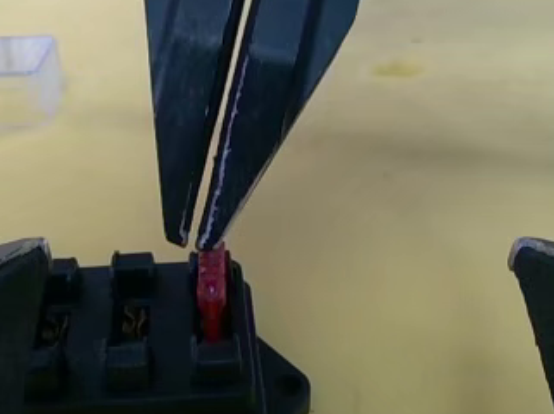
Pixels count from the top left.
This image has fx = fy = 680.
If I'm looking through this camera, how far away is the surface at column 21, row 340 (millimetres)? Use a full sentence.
The depth at the surface at column 21, row 340 is 89 millimeters.
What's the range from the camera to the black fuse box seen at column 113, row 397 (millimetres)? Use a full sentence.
In this image, the depth of the black fuse box seen at column 113, row 397 is roughly 112 millimeters.
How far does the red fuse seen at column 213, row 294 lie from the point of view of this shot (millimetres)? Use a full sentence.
The range from the camera to the red fuse seen at column 213, row 294 is 123 millimeters.
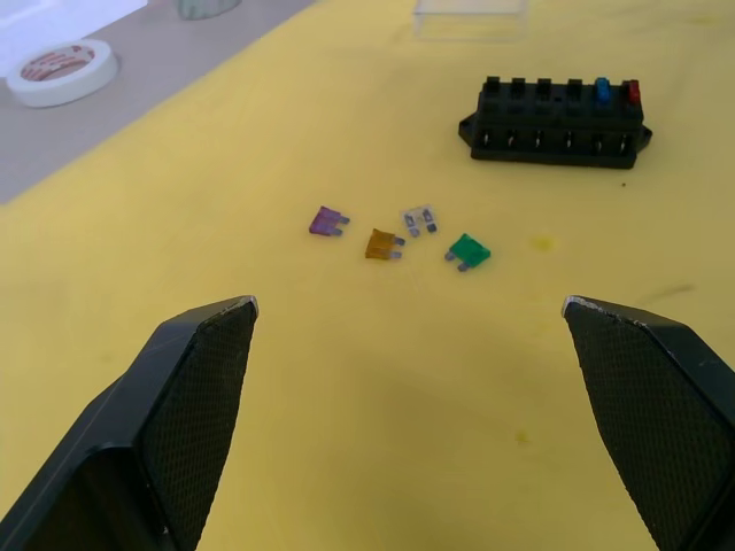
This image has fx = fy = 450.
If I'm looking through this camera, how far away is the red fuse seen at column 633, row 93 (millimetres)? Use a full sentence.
The depth at the red fuse seen at column 633, row 93 is 245 millimeters.
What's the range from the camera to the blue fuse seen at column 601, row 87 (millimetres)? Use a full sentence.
In this image, the depth of the blue fuse seen at column 601, row 87 is roughly 251 millimeters.
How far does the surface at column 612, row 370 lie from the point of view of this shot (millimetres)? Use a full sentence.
The range from the camera to the surface at column 612, row 370 is 83 millimeters.
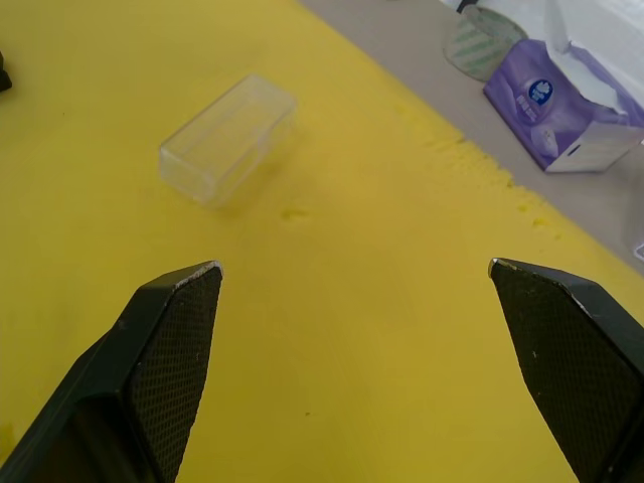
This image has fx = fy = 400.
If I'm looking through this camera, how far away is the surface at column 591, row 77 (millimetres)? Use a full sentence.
The depth at the surface at column 591, row 77 is 340 millimeters.
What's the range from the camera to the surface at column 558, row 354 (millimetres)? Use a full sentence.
In this image, the depth of the surface at column 558, row 354 is roughly 74 millimeters.
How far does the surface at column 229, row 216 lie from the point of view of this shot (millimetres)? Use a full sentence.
The range from the camera to the surface at column 229, row 216 is 206 millimeters.
